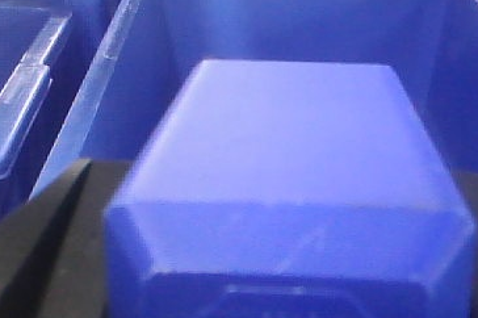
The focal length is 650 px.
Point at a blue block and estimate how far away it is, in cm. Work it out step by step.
Location: (292, 227)
Edges: (106, 236), (473, 239)
Size in pixels = √((473 - 106)² + (239 - 236)²) = 367 px
Physical size ≈ 4.1 cm
Distance from the camera = focal length × physical size / size in pixels = 650 × 4.1 / 367 = 7.3 cm
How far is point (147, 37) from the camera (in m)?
0.60
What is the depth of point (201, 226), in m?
0.07
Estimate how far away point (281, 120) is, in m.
0.10
